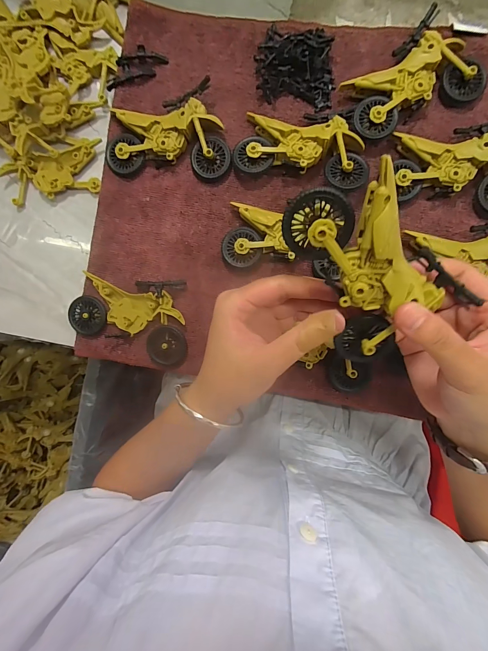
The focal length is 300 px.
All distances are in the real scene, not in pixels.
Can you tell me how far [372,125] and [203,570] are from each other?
1.149 feet

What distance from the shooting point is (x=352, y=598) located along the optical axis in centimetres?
16.5

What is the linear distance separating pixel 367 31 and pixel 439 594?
0.426m

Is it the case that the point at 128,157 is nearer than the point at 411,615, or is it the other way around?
the point at 411,615

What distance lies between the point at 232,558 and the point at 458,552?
15.1 cm

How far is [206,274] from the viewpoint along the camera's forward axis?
0.957ft

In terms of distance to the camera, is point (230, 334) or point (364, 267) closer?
point (364, 267)

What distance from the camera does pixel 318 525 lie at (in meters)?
0.200

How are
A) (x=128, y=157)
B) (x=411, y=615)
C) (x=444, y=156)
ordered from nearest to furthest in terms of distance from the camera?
(x=411, y=615)
(x=444, y=156)
(x=128, y=157)

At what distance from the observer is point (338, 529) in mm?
199

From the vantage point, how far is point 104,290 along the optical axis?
0.950 feet

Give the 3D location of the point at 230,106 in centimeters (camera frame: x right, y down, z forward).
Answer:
(-1.3, -20.4, 28.2)

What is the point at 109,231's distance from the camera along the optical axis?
292mm

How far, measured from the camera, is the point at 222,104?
0.283 metres

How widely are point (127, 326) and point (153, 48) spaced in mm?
265

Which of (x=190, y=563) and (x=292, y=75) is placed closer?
(x=190, y=563)

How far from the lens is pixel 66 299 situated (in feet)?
1.003

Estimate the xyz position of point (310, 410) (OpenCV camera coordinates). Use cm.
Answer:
(8.1, 10.4, 36.9)

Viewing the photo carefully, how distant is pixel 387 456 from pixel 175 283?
318 mm

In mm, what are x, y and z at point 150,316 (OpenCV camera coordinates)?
(-90, -8, 290)

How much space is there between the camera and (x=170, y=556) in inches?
6.92

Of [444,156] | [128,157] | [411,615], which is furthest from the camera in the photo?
[128,157]
